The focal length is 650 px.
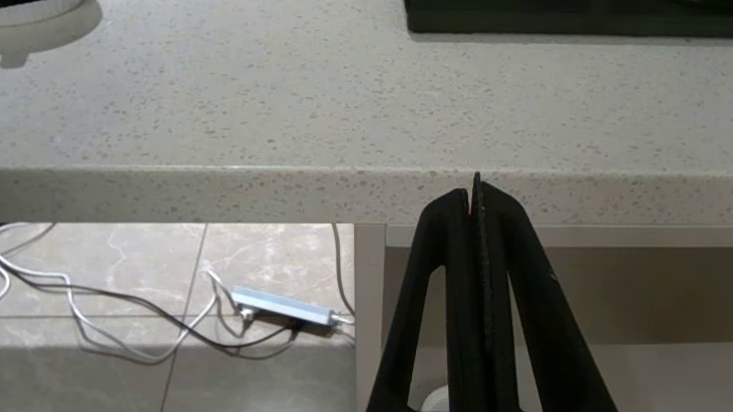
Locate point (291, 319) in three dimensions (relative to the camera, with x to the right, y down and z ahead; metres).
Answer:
(-0.152, 0.235, 1.347)

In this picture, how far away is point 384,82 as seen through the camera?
1.308 ft

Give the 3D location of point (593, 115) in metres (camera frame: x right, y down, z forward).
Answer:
(0.137, -0.054, 0.383)

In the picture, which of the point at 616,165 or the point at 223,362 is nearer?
the point at 616,165

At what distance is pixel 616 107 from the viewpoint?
39.0 cm

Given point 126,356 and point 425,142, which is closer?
point 425,142

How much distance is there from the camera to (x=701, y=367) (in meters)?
0.654

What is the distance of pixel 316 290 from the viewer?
1.412 m

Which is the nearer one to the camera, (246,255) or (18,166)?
(18,166)

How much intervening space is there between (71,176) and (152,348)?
3.361 feet

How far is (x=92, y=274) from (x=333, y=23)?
3.884 ft

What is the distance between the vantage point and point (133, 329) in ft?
4.354

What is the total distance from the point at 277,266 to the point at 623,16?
1.117 meters

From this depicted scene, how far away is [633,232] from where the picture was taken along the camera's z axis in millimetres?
379

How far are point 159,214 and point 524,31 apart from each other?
0.271 m

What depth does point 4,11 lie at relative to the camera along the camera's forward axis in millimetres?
433

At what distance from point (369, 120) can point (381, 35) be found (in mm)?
94

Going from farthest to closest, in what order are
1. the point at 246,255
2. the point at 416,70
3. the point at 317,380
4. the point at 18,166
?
1. the point at 246,255
2. the point at 317,380
3. the point at 416,70
4. the point at 18,166

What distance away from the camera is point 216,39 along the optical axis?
42.7 centimetres

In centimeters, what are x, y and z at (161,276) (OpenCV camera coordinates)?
(-44.1, 15.5, 144.3)

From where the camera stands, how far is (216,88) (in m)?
0.391

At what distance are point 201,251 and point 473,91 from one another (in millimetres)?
1196

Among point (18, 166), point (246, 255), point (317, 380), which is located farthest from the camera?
point (246, 255)
